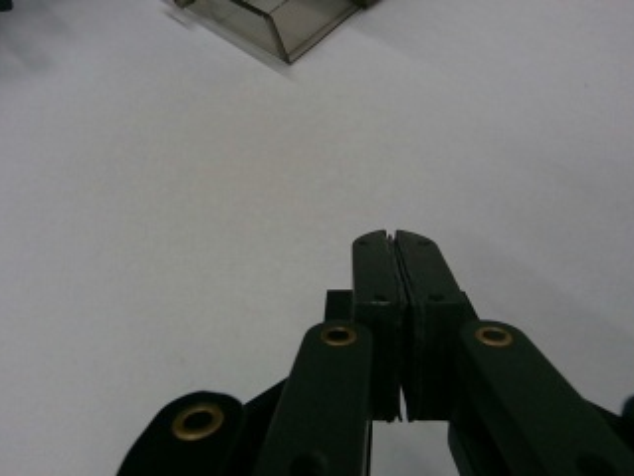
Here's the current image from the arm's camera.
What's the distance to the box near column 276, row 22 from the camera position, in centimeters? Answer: 22.7 centimeters
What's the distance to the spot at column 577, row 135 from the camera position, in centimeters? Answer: 17.5 centimeters
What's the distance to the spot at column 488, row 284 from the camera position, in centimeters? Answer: 15.1 centimeters
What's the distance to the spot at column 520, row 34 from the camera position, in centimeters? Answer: 21.8 centimeters
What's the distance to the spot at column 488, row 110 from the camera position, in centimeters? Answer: 19.5 centimeters
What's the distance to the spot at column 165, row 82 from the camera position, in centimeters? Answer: 26.8 centimeters
